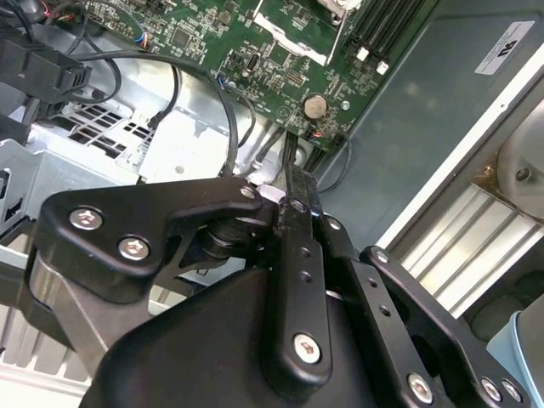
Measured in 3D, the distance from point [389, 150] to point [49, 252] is 21.8 centimetres.
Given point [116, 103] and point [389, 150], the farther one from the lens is point [116, 103].
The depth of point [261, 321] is 7.6 centimetres.
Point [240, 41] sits 27.1 centimetres from the camera.
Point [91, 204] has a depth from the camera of 7.7 centimetres.
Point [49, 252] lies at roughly 6.9 centimetres from the camera.
